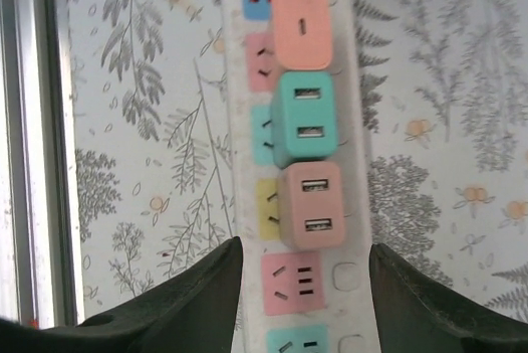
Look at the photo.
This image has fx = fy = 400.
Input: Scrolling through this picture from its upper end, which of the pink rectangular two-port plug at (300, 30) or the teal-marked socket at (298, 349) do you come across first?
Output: The pink rectangular two-port plug
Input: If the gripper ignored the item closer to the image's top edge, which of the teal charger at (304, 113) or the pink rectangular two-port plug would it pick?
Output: The teal charger
